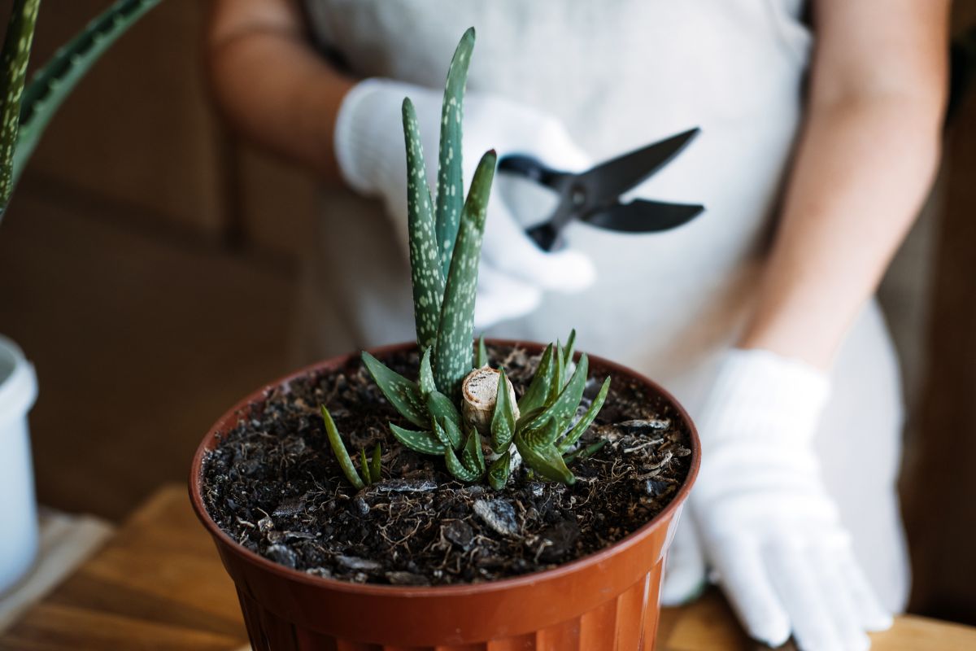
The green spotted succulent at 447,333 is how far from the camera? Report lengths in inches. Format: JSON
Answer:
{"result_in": 22.9}
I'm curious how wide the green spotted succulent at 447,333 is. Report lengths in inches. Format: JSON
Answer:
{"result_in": 4.5}
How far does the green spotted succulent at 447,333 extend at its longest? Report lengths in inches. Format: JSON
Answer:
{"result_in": 7.8}
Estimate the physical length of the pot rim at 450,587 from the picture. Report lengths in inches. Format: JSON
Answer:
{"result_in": 7.9}
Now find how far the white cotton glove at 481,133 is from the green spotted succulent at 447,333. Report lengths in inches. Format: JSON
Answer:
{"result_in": 12.7}
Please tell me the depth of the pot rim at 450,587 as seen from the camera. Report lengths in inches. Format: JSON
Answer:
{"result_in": 20.6}
